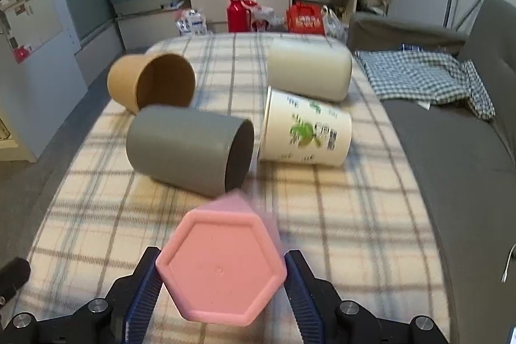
width of the grey cup near (191, 150)?
Answer:
0.066 m
Estimate the camera's range to the brown paper cup near (166, 84).
Answer:
0.326 m
How long is the grey cup near (191, 150) from one end to the other?
Answer:
0.114 m
